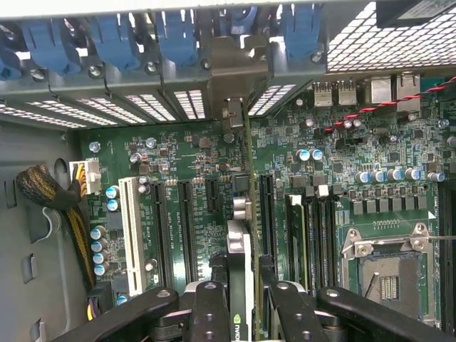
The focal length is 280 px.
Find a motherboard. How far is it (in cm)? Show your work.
Position in the image: (345, 190)
Edge pixels: (102, 187), (438, 211)
Size in pixels = √((438 − 102)² + (211 − 187)²) = 337 px
Real size ≈ 26.5 cm
Distance from the camera = focal length × real size / size in pixels = 280 × 26.5 / 337 = 22.0 cm
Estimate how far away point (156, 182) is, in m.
0.209
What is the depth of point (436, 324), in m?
0.226
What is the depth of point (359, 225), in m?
0.220
